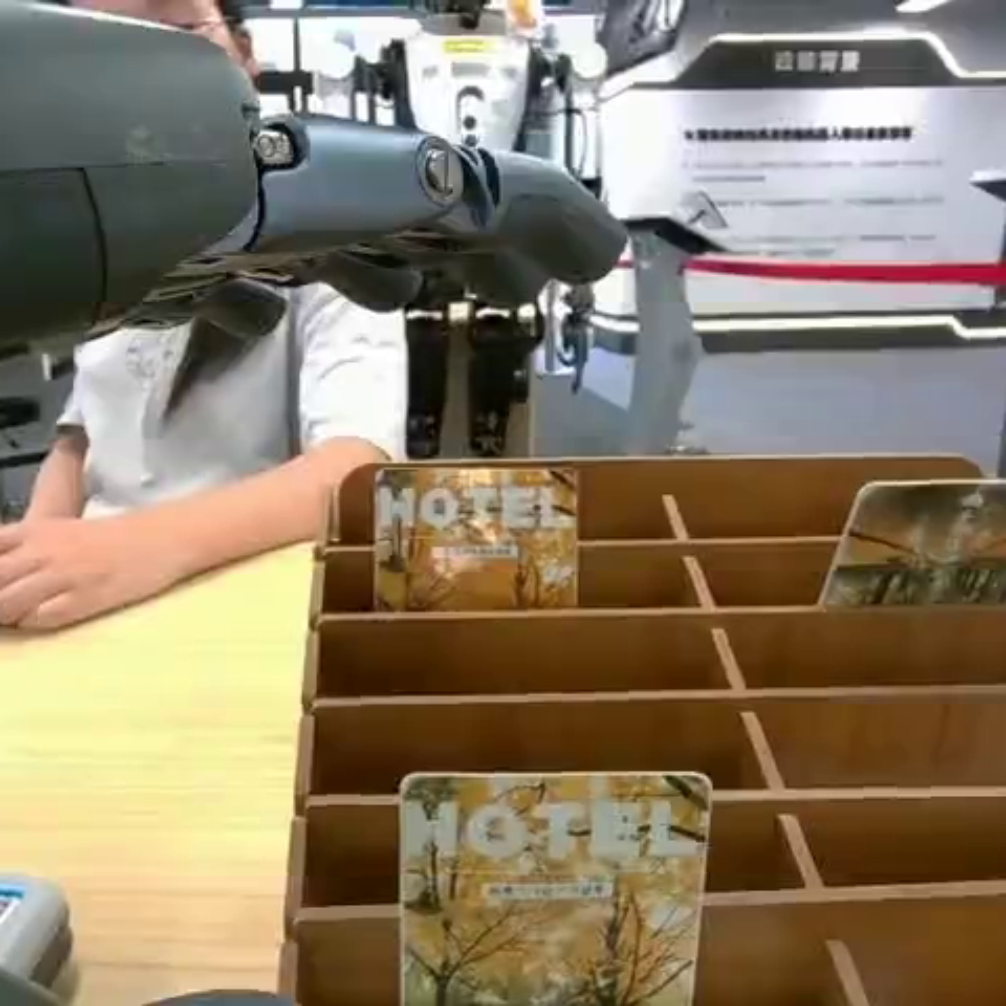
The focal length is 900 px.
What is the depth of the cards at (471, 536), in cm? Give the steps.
True span ≈ 5.4 cm
Opposite edges: (376, 536), (577, 536)
Span in pixels = 577 − 376 = 201 px
Depth = focal length × true span ÷ span in pixels = 900 × 5.4 ÷ 201 = 24.2 cm
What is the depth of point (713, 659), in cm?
22.3
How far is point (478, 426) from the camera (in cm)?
217.8
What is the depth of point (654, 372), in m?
3.251
